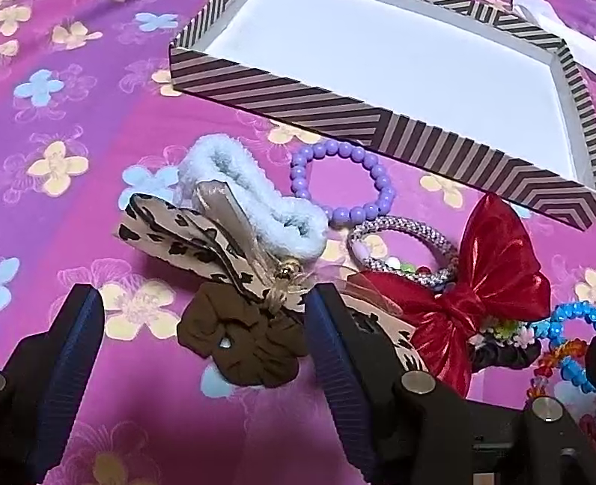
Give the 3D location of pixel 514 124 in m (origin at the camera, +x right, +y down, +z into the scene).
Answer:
(0.185, -0.090, 0.347)

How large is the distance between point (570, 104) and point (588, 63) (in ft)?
0.410

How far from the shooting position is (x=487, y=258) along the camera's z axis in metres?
0.214

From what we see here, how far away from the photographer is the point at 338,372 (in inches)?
3.85

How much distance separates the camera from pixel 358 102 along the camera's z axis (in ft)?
0.886

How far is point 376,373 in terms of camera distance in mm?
90

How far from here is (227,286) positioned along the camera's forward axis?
18.9 centimetres

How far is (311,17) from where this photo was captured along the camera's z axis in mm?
386

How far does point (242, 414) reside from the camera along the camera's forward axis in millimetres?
200

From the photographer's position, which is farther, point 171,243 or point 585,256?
point 585,256

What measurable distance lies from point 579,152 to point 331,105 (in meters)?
0.224

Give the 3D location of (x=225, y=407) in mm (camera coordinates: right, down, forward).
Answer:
(-30, 76, 200)

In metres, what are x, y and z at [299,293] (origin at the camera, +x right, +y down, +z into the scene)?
(0.001, 0.021, 0.190)

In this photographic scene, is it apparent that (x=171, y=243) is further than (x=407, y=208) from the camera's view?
No

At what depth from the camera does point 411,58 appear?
37.2 cm

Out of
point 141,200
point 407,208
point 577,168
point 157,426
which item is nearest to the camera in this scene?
point 141,200

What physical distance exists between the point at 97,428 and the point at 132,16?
1.113 feet

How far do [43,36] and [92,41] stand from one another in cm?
4.5

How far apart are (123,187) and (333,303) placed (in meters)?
0.186

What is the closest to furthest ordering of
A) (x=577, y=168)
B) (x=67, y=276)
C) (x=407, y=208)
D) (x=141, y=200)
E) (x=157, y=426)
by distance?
1. (x=141, y=200)
2. (x=157, y=426)
3. (x=67, y=276)
4. (x=407, y=208)
5. (x=577, y=168)

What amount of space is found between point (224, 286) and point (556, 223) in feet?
0.806

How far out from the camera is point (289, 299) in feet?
0.622

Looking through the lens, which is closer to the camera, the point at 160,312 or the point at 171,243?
the point at 171,243
